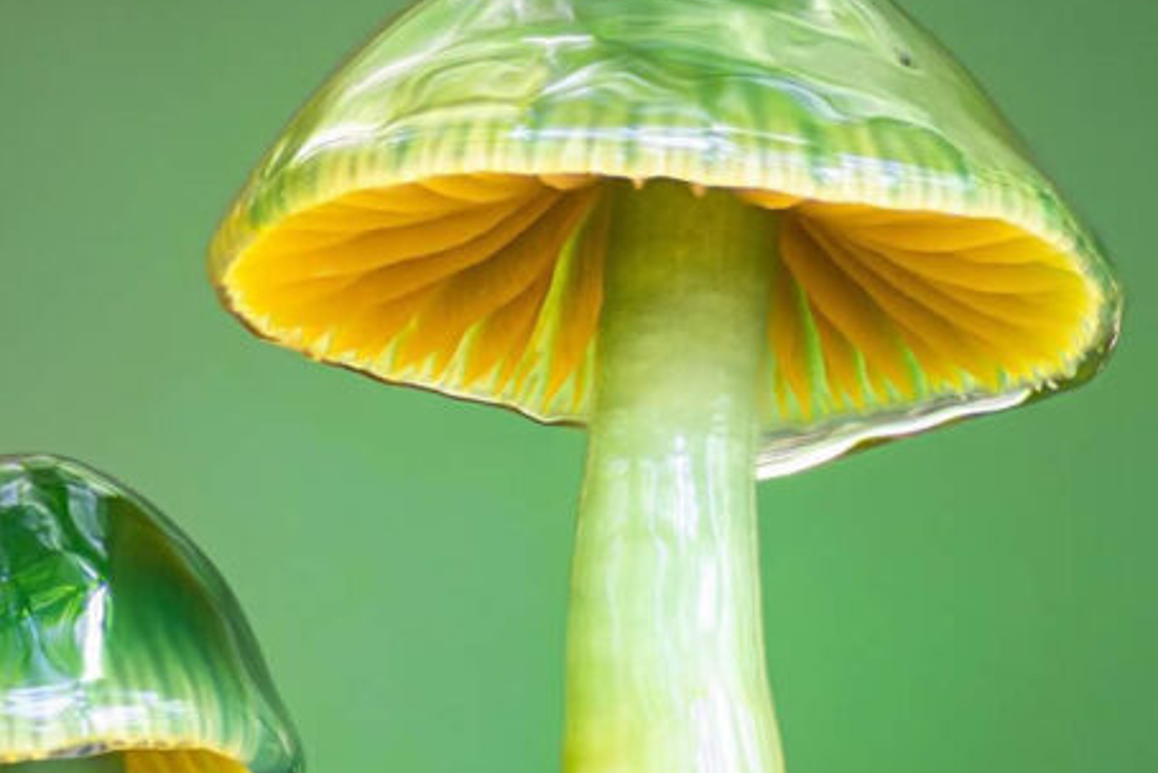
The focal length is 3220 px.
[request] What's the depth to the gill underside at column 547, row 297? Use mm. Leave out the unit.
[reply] 103
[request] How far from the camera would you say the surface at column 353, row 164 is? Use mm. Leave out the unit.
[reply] 82
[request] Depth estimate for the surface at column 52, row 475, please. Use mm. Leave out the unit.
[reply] 94
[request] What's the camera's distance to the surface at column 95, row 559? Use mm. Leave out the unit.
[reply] 91
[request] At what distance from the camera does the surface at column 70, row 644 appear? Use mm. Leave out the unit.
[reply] 88
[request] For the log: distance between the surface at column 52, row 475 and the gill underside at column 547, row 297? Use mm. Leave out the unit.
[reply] 18
